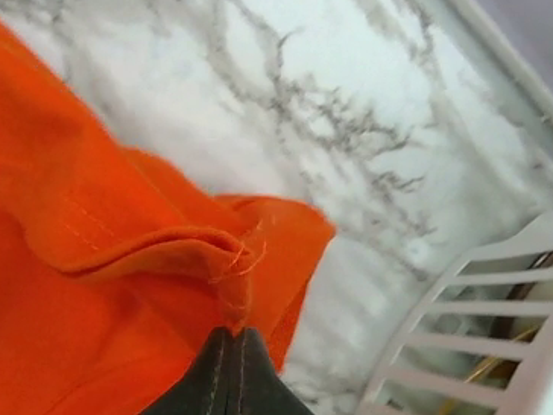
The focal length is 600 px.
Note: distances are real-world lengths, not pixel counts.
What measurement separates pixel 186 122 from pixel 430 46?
165mm

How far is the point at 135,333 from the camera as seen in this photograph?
278 millimetres

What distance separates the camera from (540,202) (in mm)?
402

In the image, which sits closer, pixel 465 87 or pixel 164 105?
pixel 164 105

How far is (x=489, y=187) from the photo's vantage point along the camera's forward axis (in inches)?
15.29

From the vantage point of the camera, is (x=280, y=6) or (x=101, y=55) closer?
(x=101, y=55)

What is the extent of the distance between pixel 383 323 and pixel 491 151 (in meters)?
0.134

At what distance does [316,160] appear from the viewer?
13.61 inches

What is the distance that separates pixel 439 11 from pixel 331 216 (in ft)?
0.497

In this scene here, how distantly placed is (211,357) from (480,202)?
11.99 inches

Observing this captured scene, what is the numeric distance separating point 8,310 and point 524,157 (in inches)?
12.86

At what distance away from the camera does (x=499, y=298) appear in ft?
0.991

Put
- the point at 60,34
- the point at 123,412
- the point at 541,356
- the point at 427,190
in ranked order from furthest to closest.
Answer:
the point at 427,190
the point at 60,34
the point at 123,412
the point at 541,356

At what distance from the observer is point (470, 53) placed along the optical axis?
39.3 centimetres

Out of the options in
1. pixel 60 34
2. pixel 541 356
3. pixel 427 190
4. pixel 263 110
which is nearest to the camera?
pixel 541 356

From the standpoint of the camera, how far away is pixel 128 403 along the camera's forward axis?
0.886ft

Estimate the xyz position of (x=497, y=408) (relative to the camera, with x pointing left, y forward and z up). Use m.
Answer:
(-0.083, 0.220, -0.076)

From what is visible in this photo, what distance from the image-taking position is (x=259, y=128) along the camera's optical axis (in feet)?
1.098

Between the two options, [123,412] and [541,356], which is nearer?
[541,356]

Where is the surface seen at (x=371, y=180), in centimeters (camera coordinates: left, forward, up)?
(-5.6, 35.7, 1.5)

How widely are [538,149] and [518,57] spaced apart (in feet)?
0.205

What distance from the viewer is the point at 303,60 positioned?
1.144 feet

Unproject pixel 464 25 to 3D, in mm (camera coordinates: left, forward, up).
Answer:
(-119, 393, 115)
